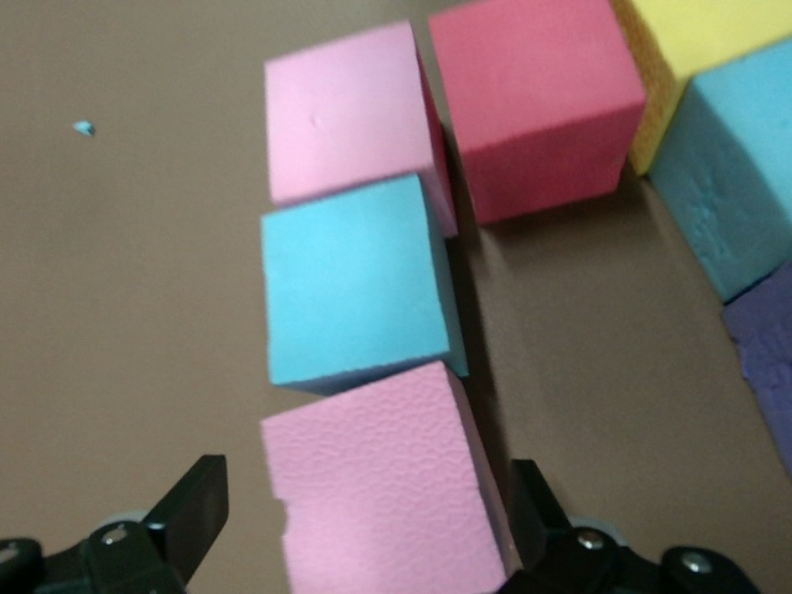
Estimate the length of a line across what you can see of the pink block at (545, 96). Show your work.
Real size: about 5.9 cm
Edge pixels: (451, 119), (638, 74)
Apparent size = sqrt((638 - 451)^2 + (119 - 74)^2) = 192 px
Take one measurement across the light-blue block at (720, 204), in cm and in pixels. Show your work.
Real size: about 7.9 cm
Edge pixels: (720, 67), (720, 296)
Apparent size = 296 - 67 = 229 px
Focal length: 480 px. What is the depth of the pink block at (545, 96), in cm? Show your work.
Distance = focal length * real size / apparent size = 480 * 5.9 / 192 = 14.8 cm
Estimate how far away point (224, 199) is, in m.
0.250
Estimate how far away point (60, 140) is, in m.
0.293
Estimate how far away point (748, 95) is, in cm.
13.9
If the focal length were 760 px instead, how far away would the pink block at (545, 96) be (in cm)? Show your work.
Distance = focal length * real size / apparent size = 760 * 5.9 / 192 = 23.4 cm
